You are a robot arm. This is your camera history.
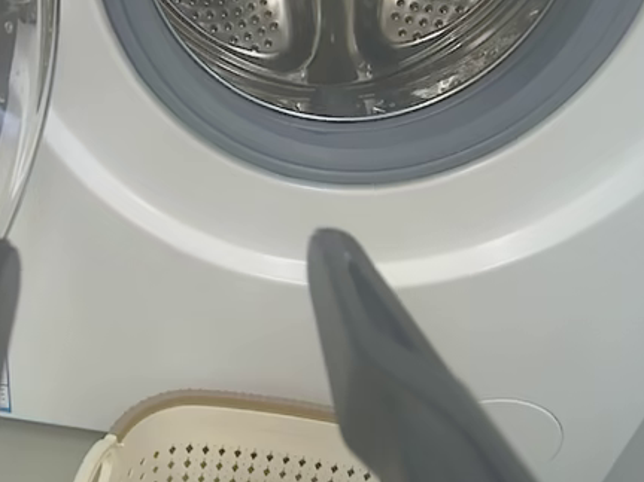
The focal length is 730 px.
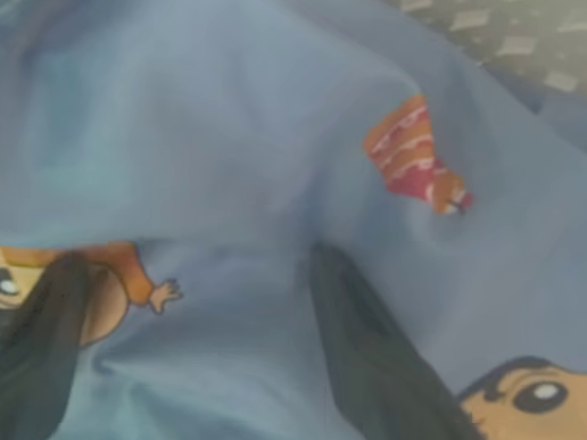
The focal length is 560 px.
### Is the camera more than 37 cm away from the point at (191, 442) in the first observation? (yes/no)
yes

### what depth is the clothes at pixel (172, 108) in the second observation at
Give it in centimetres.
around 7.0 cm

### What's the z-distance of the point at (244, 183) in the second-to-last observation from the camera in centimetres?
around 50.9 cm

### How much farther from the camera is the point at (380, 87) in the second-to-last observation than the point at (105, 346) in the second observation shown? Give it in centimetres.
44.6 cm

